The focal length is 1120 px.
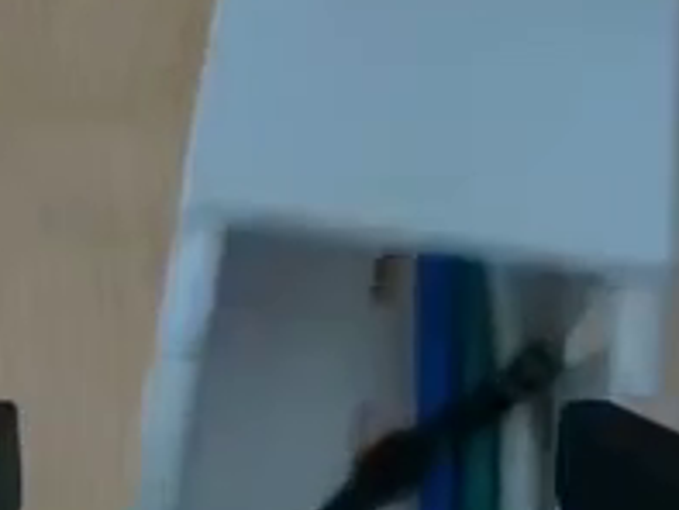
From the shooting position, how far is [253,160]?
101mm

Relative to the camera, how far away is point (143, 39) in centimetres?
17.2

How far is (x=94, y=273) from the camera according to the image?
16.0 centimetres

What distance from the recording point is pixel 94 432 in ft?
0.50

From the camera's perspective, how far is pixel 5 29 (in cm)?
17.2

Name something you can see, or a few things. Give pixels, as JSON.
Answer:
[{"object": "cables", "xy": [449, 370]}]

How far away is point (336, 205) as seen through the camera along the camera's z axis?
10.1 centimetres
